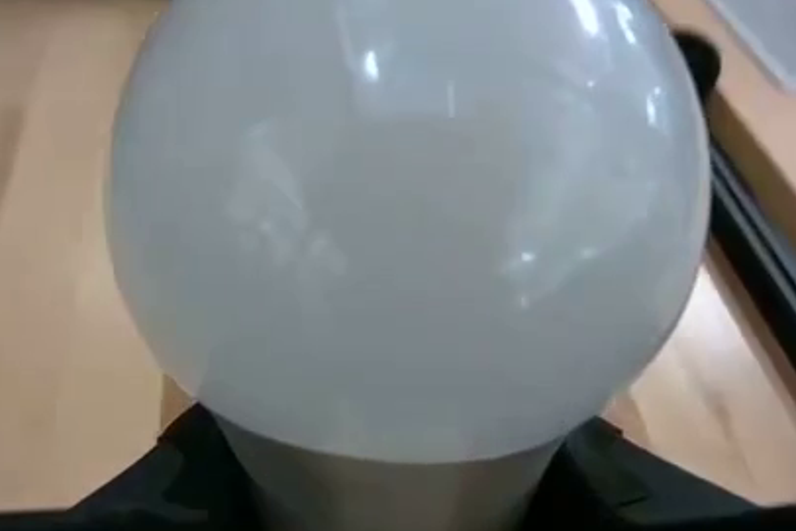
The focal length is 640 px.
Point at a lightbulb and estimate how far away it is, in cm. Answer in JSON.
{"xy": [406, 194], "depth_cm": 5.0}
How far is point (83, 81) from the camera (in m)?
0.404
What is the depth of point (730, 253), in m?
0.385
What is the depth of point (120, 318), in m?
0.302
